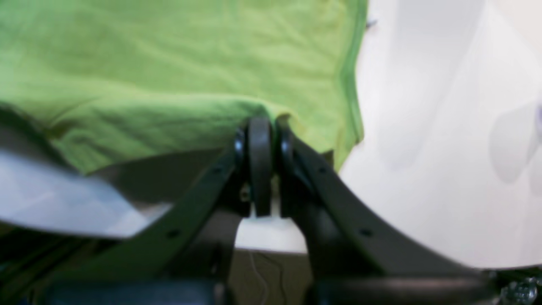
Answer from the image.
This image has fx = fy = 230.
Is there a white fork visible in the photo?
No, there is no white fork visible.
Between the cloth at (x=170, y=63) and the point at (x=48, y=72), what's closest to the camera?
Pretty sure it's the point at (x=48, y=72).
From the camera, how far is the point at (x=3, y=209) (centimeters)?
Somewhere near 14.7cm.
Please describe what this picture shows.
A dark gripper is positioned at the edge of a light green cloth that lies partly creased on a white surface.
is the point at (x=484, y=15) nearer to camera compared to the point at (x=332, y=244)
Answer yes or no.
no
